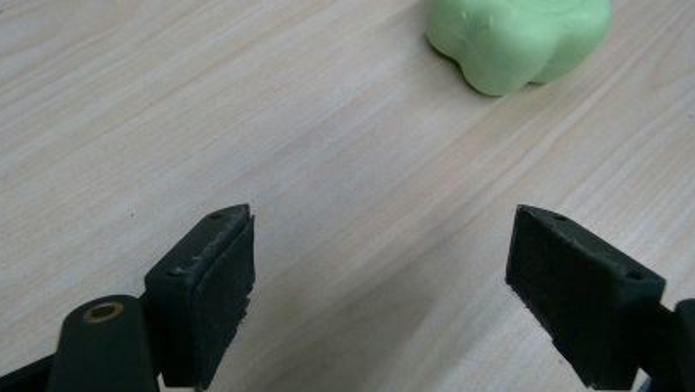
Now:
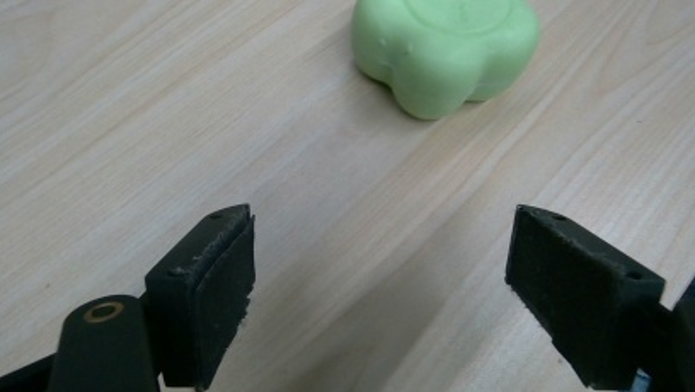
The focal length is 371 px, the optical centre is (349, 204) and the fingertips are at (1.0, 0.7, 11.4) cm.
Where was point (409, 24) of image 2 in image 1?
[492, 0]
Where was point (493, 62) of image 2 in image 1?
[566, 41]
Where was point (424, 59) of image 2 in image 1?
[504, 32]
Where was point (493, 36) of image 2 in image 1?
[570, 16]
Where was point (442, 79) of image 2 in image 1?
[517, 52]
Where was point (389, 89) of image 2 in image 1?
[457, 64]
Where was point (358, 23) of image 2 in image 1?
out of view
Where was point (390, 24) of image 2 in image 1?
out of view
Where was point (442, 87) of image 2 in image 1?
[516, 61]
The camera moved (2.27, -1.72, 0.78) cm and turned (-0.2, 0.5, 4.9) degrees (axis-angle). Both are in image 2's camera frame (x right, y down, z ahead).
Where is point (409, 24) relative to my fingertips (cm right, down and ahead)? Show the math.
Same point in image 1: (492, 0)
Lens distortion: small
Corrected for the turn = (492, 0) rotated by (0.2, -0.5, -4.9) degrees = (471, -12)
Parallax in x = 471 - 409 = 62 px
Pixels from centre = 471 - 349 = 122 px
Depth = (focal length * move right - pixels from centre * move ahead) / parallax = (371 * 2.27 - 122 * 0.78) / 62 = (842.17 - 95.16) / 62 = 747.01 / 62 = 12.0 cm
Right of the camera = (x - centre x) * depth / focal length = (409 - 349) * 12.0 / 371 = 1.9 cm
Down from the camera = (y - centre y) * depth / focal length = (24 - 204) * 12.0 / 371 = -5.8 cm
Offset = (right, down, depth) - fingertips = (1.9, -5.8, 12.0) - (1.0, 0.7, 11.4) = (0.9, -6.5, 0.6) cm
Between the fingers? no
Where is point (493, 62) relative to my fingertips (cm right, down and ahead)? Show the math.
Same point in image 1: (566, 41)
Lens distortion: small
Corrected for the turn = (566, 41) rotated by (0.2, -0.5, -4.9) degrees = (547, 22)
Parallax in x = 547 - 493 = 54 px
Pixels from centre = 547 - 349 = 198 px
Depth = (focal length * move right - pixels from centre * move ahead) / parallax = (371 * 2.27 - 198 * 0.78) / 54 = (842.17 - 154.44) / 54 = 687.73 / 54 = 12.7 cm
Right of the camera = (x - centre x) * depth / focal length = (493 - 349) * 12.7 / 371 = 4.9 cm
Down from the camera = (y - centre y) * depth / focal length = (62 - 204) * 12.7 / 371 = -4.9 cm
Offset = (right, down, depth) - fingertips = (4.9, -4.9, 12.7) - (1.0, 0.7, 11.4) = (3.9, -5.6, 1.3) cm
Between the fingers? no
